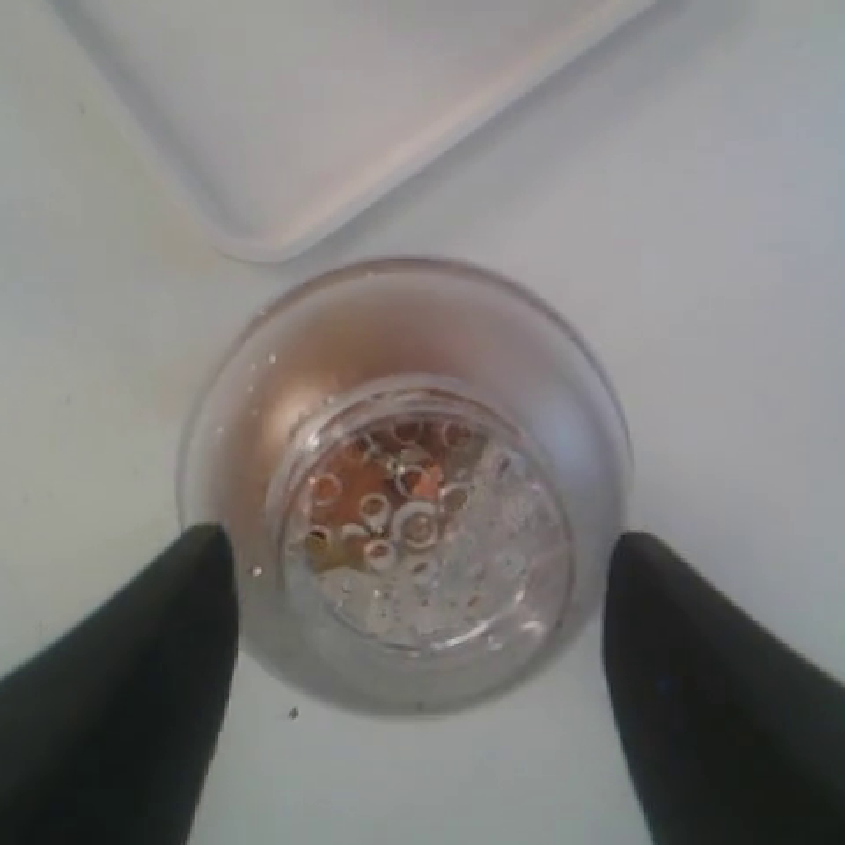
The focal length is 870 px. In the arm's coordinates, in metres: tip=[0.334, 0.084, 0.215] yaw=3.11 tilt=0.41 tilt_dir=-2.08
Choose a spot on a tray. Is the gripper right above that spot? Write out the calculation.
Tray: at (330, 106)
Spot straight below the gripper: (298, 475)
Offset right in the picture ≈ 0.009 m
Offset up in the picture ≈ 0.138 m
Picture right, in the arm's axes = (cos(yaw), sin(yaw)) = (cos(3.11), sin(3.11)) = (-1.000, 0.032)
Picture up, in the arm's axes = (-sin(yaw), cos(yaw)) = (-0.032, -1.000)
Move = offset right · picture right + offset up · picture up = 0.009 · (-1.000, 0.032) + 0.138 · (-0.032, -1.000) = (-0.013, -0.138) m
New position = tip + move = (0.334, 0.084) + (-0.013, -0.138) = (0.321, -0.054) m
Length of the move = √((-0.013)² + (-0.138)²) = 0.139 m
Lined up (within 0.02 m)? 0.139 ≥ 0.02, so no
